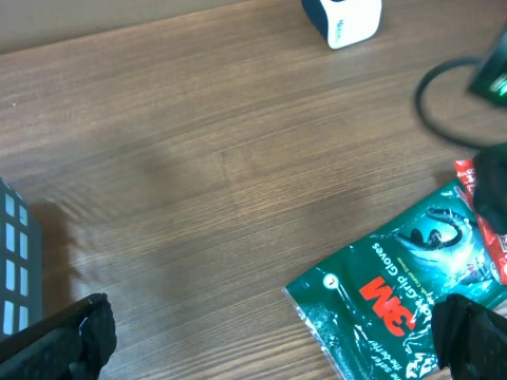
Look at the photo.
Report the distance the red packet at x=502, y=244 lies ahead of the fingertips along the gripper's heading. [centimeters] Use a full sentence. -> In the pointing direction, the distance still to close between the jaws and the red packet at x=502, y=244 is 23.1 cm.
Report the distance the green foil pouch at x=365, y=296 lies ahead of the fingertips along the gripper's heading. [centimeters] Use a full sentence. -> In the pointing direction, the distance still to close between the jaws and the green foil pouch at x=365, y=296 is 19.0 cm.
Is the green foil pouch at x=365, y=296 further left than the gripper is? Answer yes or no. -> no
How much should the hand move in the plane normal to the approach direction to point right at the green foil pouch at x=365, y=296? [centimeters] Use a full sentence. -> To line the gripper up with the green foil pouch at x=365, y=296 in its own frame, it should move 8.8 cm right and 17.2 cm down.
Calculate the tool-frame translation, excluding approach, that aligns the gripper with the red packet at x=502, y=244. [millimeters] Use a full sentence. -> In the gripper's frame, pointing the fingers straight at the red packet at x=502, y=244 calls for a shift of 240 mm right and 139 mm down.
